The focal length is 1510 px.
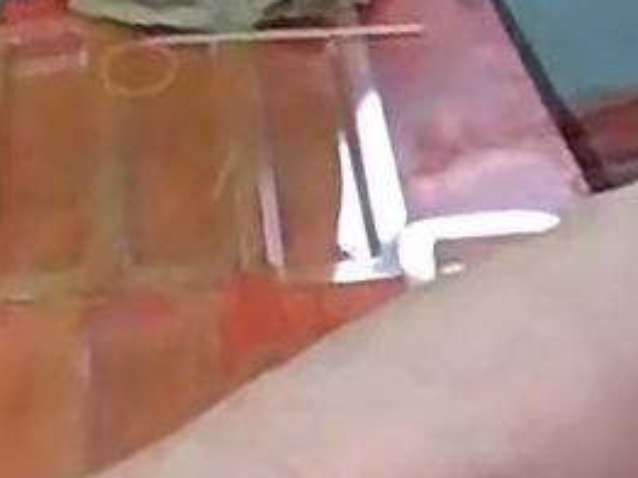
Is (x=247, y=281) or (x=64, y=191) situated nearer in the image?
(x=247, y=281)

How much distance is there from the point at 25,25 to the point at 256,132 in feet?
0.357

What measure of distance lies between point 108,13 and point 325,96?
3.81 inches

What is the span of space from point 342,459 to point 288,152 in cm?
19.9

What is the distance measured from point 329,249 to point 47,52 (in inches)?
5.77

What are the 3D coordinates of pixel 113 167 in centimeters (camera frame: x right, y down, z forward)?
(-6.6, -2.3, 48.3)

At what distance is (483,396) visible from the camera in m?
0.282

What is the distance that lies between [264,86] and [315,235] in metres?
0.079

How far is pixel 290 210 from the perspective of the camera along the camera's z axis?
449mm

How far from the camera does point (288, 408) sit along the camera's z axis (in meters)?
0.294

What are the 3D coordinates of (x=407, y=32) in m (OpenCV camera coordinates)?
(0.030, -0.071, 0.519)

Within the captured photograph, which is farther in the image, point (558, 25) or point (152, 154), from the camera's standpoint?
point (558, 25)

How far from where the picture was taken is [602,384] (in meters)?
0.283

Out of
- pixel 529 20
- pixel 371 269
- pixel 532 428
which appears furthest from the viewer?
pixel 529 20

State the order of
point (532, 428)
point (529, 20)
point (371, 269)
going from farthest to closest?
point (529, 20) > point (371, 269) > point (532, 428)

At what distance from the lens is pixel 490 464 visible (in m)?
0.279

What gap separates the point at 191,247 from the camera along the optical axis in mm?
447

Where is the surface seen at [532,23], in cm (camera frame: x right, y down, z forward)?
(9.7, -9.9, 69.6)

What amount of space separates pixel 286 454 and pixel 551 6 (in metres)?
0.441

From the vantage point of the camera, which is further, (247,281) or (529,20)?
(529,20)

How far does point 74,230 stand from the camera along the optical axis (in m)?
0.458

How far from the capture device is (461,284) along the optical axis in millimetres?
301

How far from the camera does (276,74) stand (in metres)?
0.504
